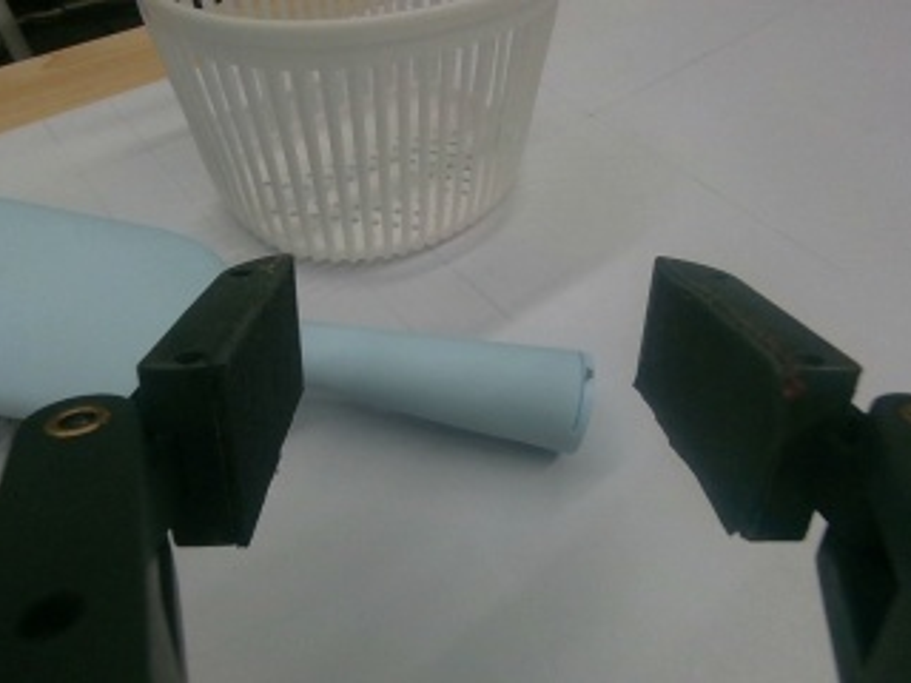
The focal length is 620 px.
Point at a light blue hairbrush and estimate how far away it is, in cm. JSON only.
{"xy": [12, 300], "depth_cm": 16.4}
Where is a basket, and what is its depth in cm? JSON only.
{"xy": [354, 98], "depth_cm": 17.0}
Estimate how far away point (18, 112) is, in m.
0.315
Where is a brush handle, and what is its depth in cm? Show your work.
Position in the image: (496, 391)
Edges: (440, 423), (449, 339)
Size in the image = √((449 − 440)² + (423 − 339)²) = 84 px
Real size ≈ 2.5 cm
Distance from the camera = focal length × real size ÷ size in the image = 620 × 2.5 ÷ 84 = 18.5 cm
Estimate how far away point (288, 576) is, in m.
0.164
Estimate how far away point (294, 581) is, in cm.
16.3
